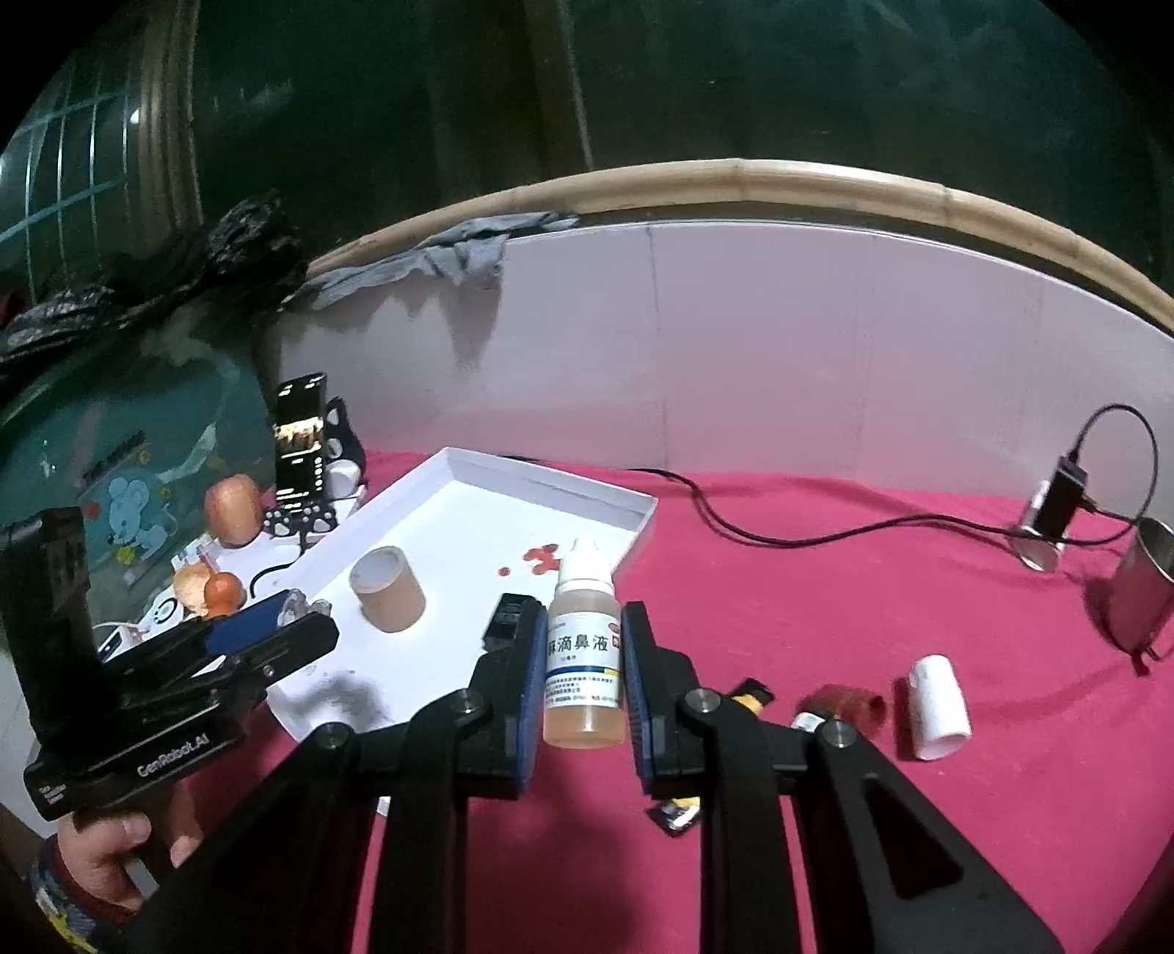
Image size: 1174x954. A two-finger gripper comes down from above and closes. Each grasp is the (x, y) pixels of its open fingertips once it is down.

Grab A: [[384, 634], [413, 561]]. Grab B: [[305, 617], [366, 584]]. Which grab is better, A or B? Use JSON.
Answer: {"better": "A", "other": "finger_hits_object"}

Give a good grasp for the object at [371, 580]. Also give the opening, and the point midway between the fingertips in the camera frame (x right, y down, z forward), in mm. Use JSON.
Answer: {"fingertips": [[355, 617], [429, 575]], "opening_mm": 71, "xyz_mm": [-152, 81, 332]}

